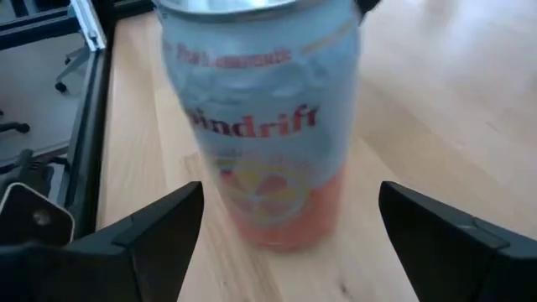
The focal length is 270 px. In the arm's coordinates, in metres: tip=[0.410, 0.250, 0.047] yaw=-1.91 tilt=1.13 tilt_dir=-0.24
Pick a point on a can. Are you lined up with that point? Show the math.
Can: pixel (264, 126)
Spot straight below the gripper: (293, 195)
Gap right in the image ~ -0.004 m
Gap up in the image ~ -0.001 m
Image right, in the arm's axes = (cos(yaw), sin(yaw)) = (cos(-1.91), sin(-1.91)) = (-0.333, -0.943)
Image up, in the arm's axes = (-sin(yaw), cos(yaw)) = (0.943, -0.333)
Move = gap right * image right + gap up * image up = -0.004 * (-0.333, -0.943) + (-0.001) * (0.943, -0.333) = (0.000, 0.004) m
Goal = tip + move = (0.410, 0.250) + (0.000, 0.004) = (0.410, 0.254) m
Distance to move = sqrt(0.000**2 + 0.004**2) = 0.004 m
Lined up (within 0.02 m)? 0.004 < 0.02, so yes
